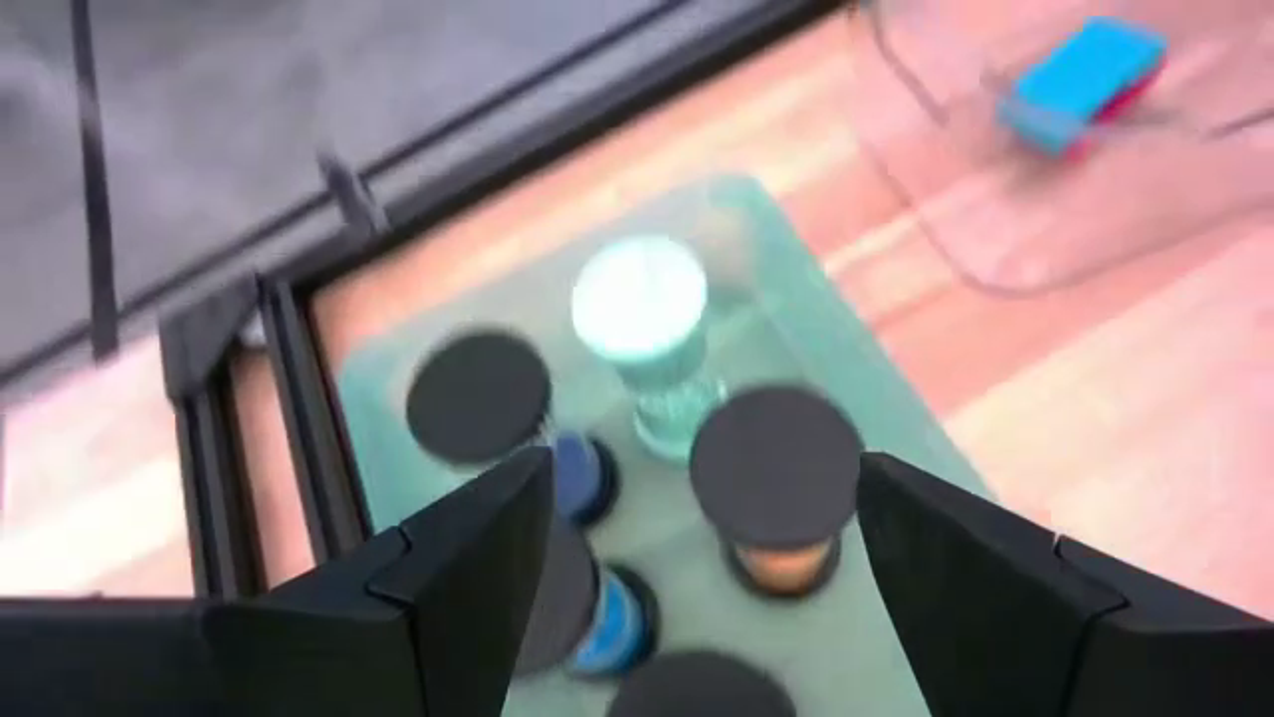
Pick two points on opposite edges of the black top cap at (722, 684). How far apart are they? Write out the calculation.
True size ~ 3.7 cm
Edge pixels: (622, 684), (779, 684)
Size in pixels = 779 - 622 = 157 px
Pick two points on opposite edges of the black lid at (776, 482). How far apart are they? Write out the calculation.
True size ~ 4.4 cm
Edge pixels: (776, 387), (776, 548)
Size in pixels = 548 - 387 = 161 px
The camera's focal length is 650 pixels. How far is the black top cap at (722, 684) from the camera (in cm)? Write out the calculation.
Distance from the camera = focal length * true size / size in pixels = 650 * 3.7 / 157 = 15.3 cm
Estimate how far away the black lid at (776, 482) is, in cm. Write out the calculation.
Distance from the camera = focal length * true size / size in pixels = 650 * 4.4 / 161 = 17.8 cm
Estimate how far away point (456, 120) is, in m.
1.738
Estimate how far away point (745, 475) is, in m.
0.172
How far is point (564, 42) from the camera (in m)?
1.806
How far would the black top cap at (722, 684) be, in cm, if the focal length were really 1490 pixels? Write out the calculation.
Distance from the camera = focal length * true size / size in pixels = 1490 * 3.7 / 157 = 35.1 cm
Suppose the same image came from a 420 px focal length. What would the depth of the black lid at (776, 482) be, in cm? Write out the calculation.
Distance from the camera = focal length * true size / size in pixels = 420 * 4.4 / 161 = 11.5 cm
